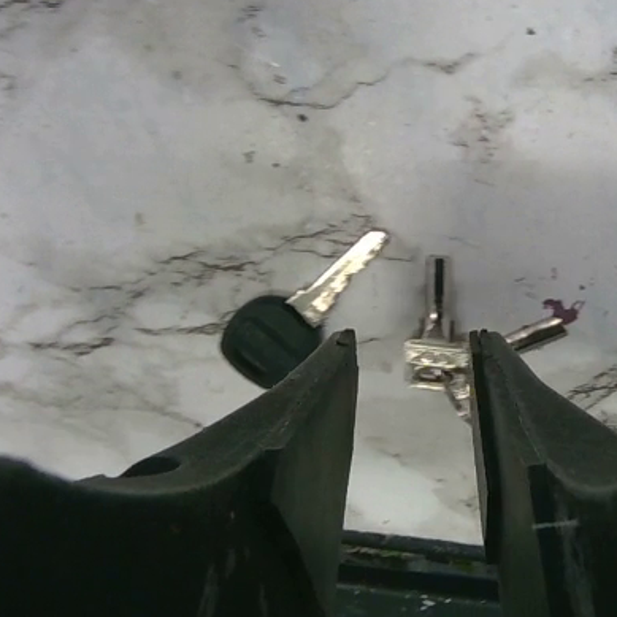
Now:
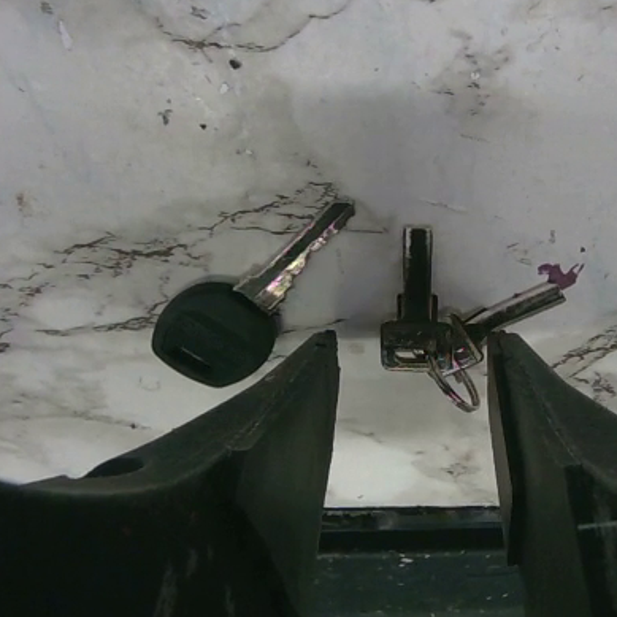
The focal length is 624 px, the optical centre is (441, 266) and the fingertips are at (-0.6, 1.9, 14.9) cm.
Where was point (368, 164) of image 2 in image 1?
[400, 201]
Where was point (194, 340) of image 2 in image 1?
[253, 346]
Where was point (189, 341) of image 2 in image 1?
[249, 347]
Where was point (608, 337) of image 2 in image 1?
[611, 375]
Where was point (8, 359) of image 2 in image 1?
[111, 352]
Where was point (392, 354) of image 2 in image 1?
[414, 372]
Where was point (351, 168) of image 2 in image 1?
[386, 204]
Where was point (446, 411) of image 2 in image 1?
[463, 437]
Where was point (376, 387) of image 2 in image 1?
[403, 407]
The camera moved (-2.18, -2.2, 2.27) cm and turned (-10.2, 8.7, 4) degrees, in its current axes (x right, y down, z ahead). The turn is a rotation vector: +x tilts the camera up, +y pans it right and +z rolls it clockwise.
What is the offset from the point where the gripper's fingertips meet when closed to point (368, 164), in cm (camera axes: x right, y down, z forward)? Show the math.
Match in image 1: (400, 201)
Lens distortion: small
With the camera's turn undone = (400, 201) rotated by (10.2, -8.7, -4) degrees = (291, 89)
Parallax in x = 291 − 368 = -77 px
Pixels from centre = 291 − 441 = -150 px
Depth = (focal length × move right − pixels from centre × move ahead) / parallax = (624 × (-2.18) − (-150) × 2.27) / (-77) = (-1360.32 − (-340.5)) / (-77) = -1019.82 / (-77) = 13.2 cm
Right of the camera = (x − centre x) × depth / focal length = (368 − 441) × 13.2 / 624 = -1.5 cm
Down from the camera = (y − centre y) × depth / focal length = (164 − 266) × 13.2 / 624 = -2.2 cm
From the fingertips = (right, down, depth) − fingertips = (-1.5, -2.2, 13.2) − (-0.6, 1.9, 14.9) = (-0.9, -4.1, -1.7) cm
Between the fingers? no
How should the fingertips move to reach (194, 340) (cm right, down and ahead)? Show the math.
Match in image 1: (253, 346)
Lens distortion: small
With the camera's turn undone = (253, 346) rotated by (10.2, -8.7, -4) degrees = (149, 253)
Parallax in y = 253 − 340 = -87 px
Pixels from centre = 253 − 266 = -13 px
Depth = (focal length × move down − pixels from centre × move ahead) / parallax = (624 × (-2.2) − (-13) × 2.27) / (-87) = (-1372.8 − (-29.51)) / (-87) = -1343.29 / (-87) = 15.4 cm
Right of the camera = (x − centre x) × depth / focal length = (194 − 441) × 15.4 / 624 = -6.1 cm
Down from the camera = (y − centre y) × depth / focal length = (340 − 266) × 15.4 / 624 = 1.8 cm
From the fingertips = (right, down, depth) − fingertips = (-6.1, 1.8, 15.4) − (-0.6, 1.9, 14.9) = (-5.5, -0.1, 0.5) cm
Between the fingers? no
